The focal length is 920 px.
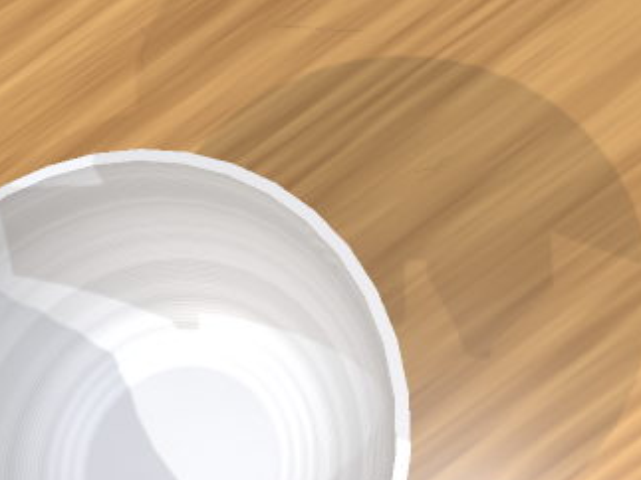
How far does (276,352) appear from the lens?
24.6 cm

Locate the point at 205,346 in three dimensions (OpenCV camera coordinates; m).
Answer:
(-0.032, 0.029, 0.254)

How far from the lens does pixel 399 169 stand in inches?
10.44

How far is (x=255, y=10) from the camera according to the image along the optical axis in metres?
0.296

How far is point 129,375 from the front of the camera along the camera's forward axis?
257 millimetres

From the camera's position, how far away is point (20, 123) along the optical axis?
0.301 m

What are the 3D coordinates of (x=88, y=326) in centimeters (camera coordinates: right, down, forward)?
(-6.4, 2.4, 25.6)

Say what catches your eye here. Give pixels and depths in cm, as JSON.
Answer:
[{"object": "bowl", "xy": [116, 451], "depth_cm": 25.0}]

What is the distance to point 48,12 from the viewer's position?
1.032 feet

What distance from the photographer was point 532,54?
10.57 inches

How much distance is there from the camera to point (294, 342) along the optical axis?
24.1 cm
